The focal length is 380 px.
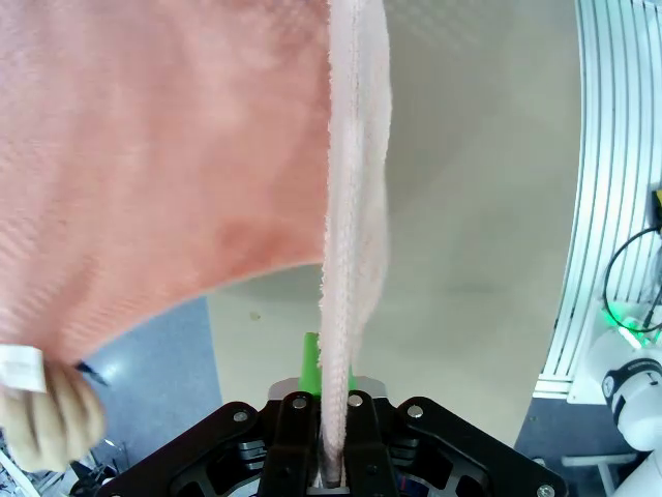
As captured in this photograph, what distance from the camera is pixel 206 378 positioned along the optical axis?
6.543 ft

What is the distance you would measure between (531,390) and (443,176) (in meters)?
0.38

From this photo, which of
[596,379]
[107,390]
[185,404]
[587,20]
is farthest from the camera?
[107,390]

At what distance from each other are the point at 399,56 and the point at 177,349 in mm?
1998

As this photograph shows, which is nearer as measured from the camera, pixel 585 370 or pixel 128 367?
pixel 585 370

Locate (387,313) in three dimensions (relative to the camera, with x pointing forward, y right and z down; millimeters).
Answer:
(576, 89, 91)

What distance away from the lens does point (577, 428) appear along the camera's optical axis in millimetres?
1496

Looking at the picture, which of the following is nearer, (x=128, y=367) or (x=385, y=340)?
(x=385, y=340)

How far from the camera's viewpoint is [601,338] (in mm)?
591

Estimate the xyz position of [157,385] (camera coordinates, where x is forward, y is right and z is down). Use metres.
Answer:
(2.176, -1.126, 0.856)

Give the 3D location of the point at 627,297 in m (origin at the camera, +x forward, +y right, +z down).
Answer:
(0.571, 0.585, 0.085)

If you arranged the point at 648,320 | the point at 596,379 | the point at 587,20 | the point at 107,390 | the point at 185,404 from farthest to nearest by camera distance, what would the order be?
the point at 107,390, the point at 185,404, the point at 596,379, the point at 648,320, the point at 587,20

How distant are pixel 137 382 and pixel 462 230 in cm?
248.3

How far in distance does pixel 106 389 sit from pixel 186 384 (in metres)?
1.00

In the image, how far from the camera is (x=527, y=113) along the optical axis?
43.4 centimetres

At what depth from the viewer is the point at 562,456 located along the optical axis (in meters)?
1.56

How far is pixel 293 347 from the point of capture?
0.65 m

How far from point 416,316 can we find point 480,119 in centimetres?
30.5

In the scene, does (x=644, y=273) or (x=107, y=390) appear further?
(x=107, y=390)

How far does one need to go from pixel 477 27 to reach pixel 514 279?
14.20 inches

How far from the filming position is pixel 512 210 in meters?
0.48

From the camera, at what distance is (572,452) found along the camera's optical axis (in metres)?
1.54

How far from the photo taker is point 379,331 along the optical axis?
589mm
